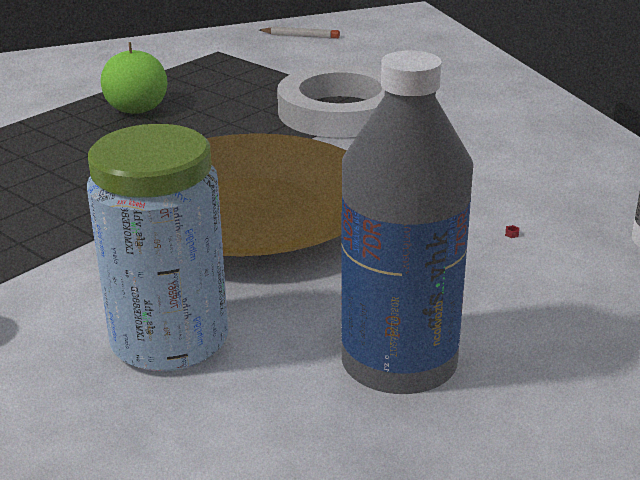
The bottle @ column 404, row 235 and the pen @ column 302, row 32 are sixty-three centimetres apart.
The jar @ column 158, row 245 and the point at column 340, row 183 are twenty-five centimetres apart.
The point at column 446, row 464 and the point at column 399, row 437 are three centimetres apart.
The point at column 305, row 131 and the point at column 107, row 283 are thirty-five centimetres apart.
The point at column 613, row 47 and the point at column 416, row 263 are three hundred thirty-four centimetres apart.
